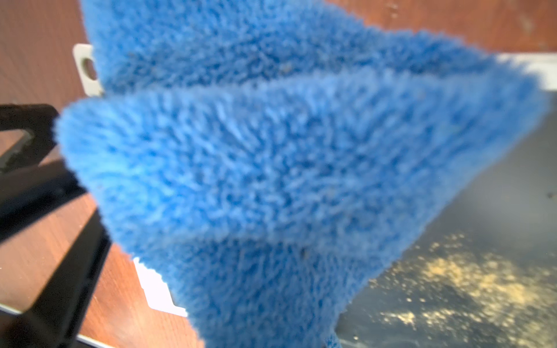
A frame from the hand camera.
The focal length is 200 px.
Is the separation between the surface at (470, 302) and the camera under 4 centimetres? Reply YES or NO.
NO
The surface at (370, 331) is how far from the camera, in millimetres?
approx. 106 millimetres
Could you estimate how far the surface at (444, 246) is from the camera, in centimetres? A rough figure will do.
approx. 8 centimetres
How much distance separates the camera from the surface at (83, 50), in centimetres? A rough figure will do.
approx. 9 centimetres
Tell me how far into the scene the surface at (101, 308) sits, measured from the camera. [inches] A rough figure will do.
approx. 7 inches
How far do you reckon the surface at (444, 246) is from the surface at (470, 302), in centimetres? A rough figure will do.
approx. 3 centimetres
